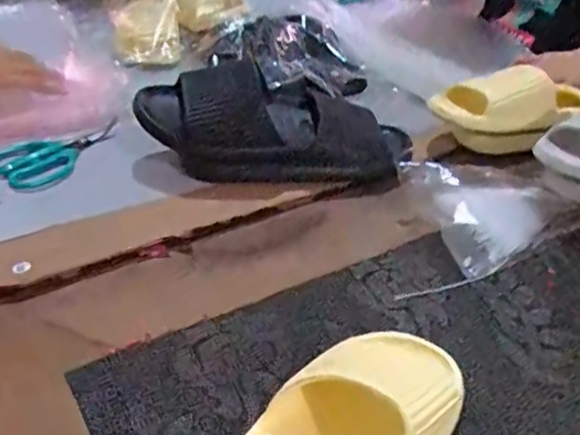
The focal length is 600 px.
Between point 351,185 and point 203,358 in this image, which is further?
point 351,185

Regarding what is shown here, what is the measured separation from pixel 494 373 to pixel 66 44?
3.202 ft

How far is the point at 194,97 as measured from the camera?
0.658 m

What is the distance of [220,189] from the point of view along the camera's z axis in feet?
2.146

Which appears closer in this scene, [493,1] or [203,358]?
[203,358]

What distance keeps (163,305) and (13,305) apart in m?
0.129

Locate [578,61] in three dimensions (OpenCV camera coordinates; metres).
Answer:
(0.462, -0.250, 0.965)

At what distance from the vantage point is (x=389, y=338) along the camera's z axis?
453 millimetres

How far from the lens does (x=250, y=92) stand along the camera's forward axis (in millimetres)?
700

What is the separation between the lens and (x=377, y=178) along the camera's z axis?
0.669m

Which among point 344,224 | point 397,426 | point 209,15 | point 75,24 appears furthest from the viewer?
point 75,24

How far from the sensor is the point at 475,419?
43.5cm

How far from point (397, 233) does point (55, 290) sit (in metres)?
0.345

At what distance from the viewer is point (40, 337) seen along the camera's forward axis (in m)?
0.532

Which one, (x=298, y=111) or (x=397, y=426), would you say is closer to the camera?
(x=397, y=426)

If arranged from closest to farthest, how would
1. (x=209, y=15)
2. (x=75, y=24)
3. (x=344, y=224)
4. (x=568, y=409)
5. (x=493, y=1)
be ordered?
(x=568, y=409)
(x=344, y=224)
(x=209, y=15)
(x=75, y=24)
(x=493, y=1)

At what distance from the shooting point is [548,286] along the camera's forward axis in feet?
1.852

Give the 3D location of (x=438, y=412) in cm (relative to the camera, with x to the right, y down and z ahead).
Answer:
(9.6, 12.5, 38.8)

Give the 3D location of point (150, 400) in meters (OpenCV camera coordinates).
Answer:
(-0.099, 0.130, 0.428)

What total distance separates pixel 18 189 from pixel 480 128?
512 mm

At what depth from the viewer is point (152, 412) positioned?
422 mm

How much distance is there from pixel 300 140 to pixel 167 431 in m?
0.342

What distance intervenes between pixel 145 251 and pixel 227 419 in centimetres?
19.2
